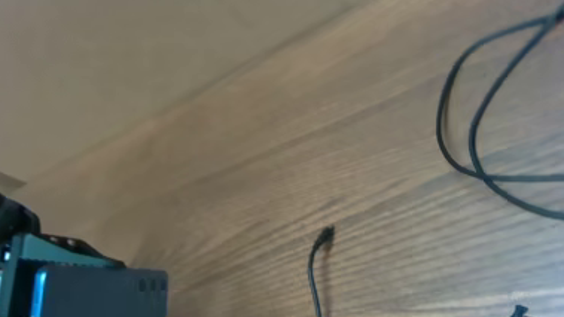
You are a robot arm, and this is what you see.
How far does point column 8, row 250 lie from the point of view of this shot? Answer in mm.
I'd estimate 390 mm.

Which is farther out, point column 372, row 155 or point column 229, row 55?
It's point column 229, row 55.

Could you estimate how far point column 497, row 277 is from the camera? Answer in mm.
Looks like 372 mm.

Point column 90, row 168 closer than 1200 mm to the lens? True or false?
true

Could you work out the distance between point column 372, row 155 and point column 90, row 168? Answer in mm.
I get 585 mm.

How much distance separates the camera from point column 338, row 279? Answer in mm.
It's 456 mm away.

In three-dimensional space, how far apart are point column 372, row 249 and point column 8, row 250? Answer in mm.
Best guess: 317 mm.

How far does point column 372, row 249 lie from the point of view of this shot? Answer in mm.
About 447 mm from the camera.

